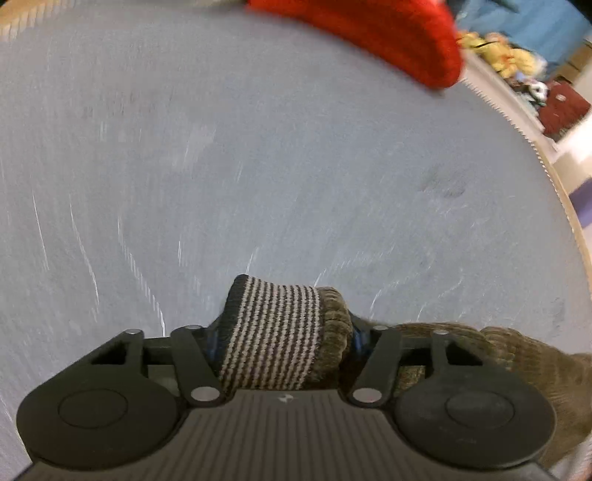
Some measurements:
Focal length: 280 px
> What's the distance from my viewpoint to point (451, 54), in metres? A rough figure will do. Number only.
0.45
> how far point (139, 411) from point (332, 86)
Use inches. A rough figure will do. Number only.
18
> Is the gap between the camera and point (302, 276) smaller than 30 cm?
yes
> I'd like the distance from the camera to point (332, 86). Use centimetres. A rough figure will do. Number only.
39
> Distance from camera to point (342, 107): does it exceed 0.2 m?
yes
